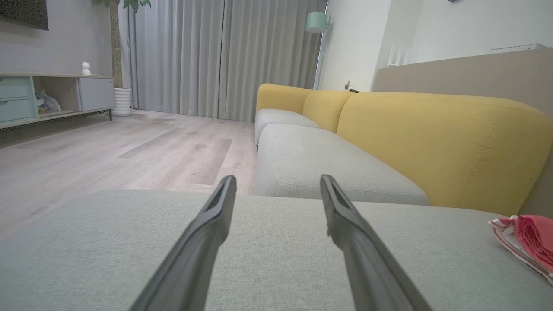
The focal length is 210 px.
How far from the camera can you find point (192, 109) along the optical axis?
3.551 m

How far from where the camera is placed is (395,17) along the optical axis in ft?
5.412

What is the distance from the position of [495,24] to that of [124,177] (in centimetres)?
227.6

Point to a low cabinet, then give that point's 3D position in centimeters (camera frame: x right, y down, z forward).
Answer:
(52, 95), at (-213.4, -66.2, 189.0)

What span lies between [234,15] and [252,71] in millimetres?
840

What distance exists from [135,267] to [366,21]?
2537 mm

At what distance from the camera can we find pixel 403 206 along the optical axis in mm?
495

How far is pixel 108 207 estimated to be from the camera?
347 mm

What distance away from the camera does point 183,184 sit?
48.57 inches

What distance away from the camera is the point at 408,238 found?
1.124ft

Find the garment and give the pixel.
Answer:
[527, 242]

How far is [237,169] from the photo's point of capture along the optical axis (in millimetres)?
1555

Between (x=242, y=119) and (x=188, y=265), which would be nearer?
(x=188, y=265)

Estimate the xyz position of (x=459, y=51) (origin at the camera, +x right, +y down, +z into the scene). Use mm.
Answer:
(1184, -733, 1303)

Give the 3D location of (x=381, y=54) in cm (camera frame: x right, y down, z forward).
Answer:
(88.2, -92.4, 173.7)

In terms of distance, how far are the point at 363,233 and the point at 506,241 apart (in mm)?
490

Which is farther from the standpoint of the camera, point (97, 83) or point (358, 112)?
point (97, 83)

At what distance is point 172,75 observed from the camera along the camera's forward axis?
3.353 metres

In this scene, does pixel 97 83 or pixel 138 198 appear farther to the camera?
pixel 97 83
